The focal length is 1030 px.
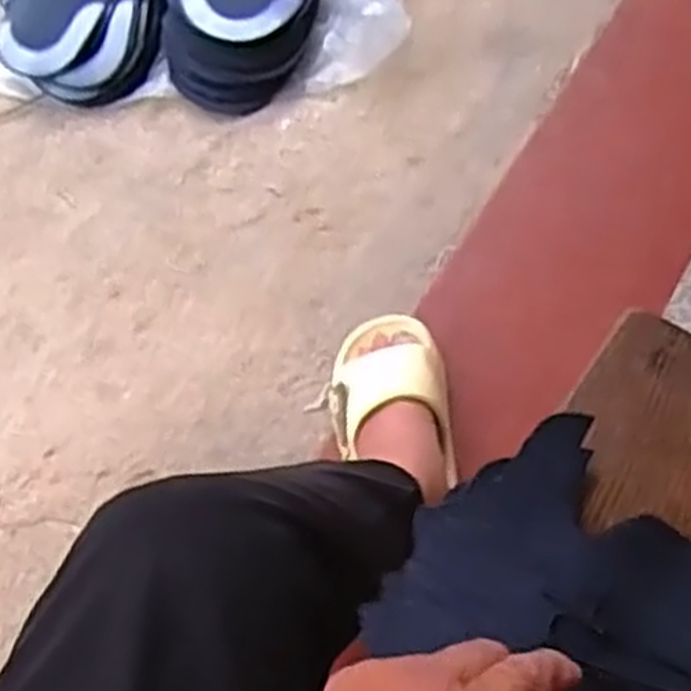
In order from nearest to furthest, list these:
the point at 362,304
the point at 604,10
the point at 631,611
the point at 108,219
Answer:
the point at 631,611 < the point at 362,304 < the point at 108,219 < the point at 604,10

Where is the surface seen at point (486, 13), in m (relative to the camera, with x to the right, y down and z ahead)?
(0.169, -0.392, 1.284)

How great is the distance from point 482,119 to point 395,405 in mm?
556

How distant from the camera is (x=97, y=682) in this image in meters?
0.429

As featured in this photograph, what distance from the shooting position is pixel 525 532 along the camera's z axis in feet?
1.453

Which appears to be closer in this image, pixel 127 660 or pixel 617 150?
pixel 127 660

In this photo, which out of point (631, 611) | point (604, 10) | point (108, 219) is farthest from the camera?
point (604, 10)

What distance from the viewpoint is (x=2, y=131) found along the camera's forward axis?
4.054 ft

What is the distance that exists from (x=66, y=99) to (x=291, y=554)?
86.9 centimetres

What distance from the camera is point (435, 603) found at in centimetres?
43.7

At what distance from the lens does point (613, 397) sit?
1.679 feet

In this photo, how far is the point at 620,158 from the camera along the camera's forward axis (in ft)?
3.630

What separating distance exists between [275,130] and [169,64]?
159 millimetres

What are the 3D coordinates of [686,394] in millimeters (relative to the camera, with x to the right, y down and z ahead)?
(170, 25, 512)

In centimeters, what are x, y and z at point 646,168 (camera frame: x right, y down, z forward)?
(31.4, -18.2, 110.1)

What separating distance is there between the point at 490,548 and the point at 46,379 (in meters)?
0.702

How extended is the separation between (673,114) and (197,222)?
1.779 ft

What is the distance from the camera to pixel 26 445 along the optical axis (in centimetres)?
99.7

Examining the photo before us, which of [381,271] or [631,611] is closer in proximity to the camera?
[631,611]

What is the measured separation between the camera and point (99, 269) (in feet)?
3.657

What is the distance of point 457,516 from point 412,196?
725 mm

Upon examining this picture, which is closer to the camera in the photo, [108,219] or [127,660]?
[127,660]

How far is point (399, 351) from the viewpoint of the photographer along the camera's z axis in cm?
92.3
